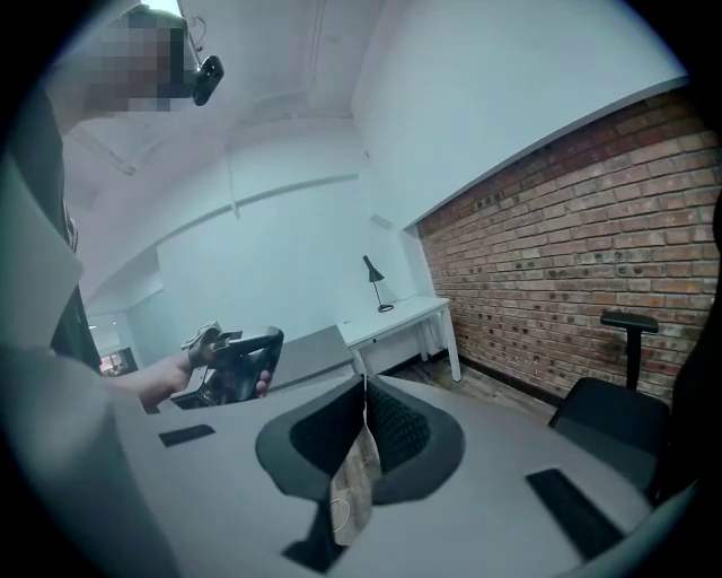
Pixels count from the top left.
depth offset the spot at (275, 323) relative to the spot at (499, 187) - 67 cm.
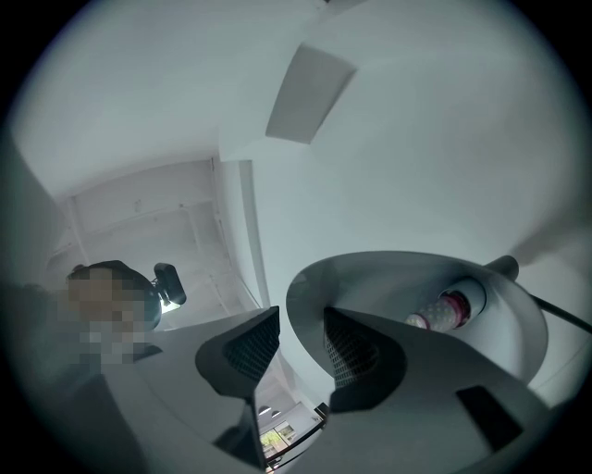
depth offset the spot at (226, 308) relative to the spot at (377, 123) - 188 cm.
